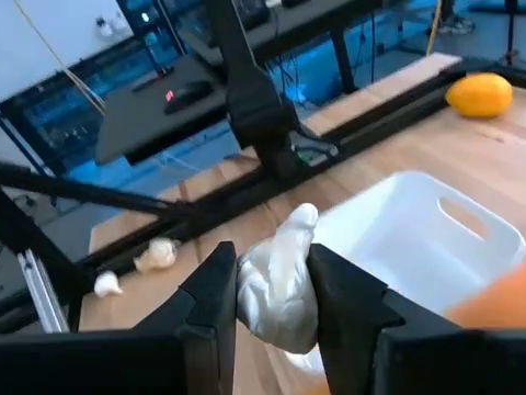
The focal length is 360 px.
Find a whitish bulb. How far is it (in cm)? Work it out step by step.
Pixel: (157, 258)
Endpoints: (152, 240), (158, 268)
Size in the image = √((158 − 152)² + (268 − 240)²) = 29 px
Physical size ≈ 4.0 cm
Distance from the camera = focal length × physical size / size in the image = 360 × 4.0 / 29 = 49.7 cm
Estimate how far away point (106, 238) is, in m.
0.62
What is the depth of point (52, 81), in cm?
280.8
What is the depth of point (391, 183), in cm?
35.7
